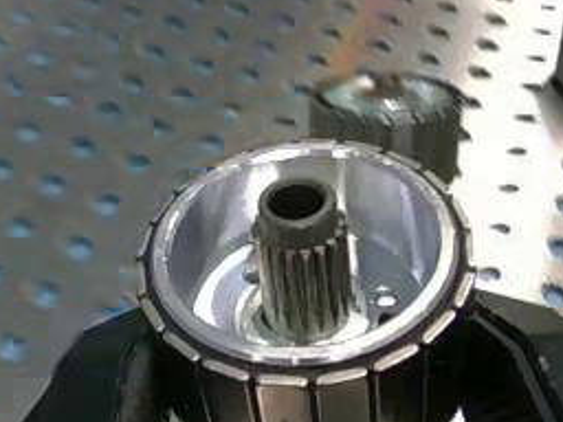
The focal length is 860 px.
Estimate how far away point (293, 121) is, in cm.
23.5
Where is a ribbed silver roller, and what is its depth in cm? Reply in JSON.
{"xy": [403, 113], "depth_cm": 21.1}
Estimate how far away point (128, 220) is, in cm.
20.9
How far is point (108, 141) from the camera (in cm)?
22.7
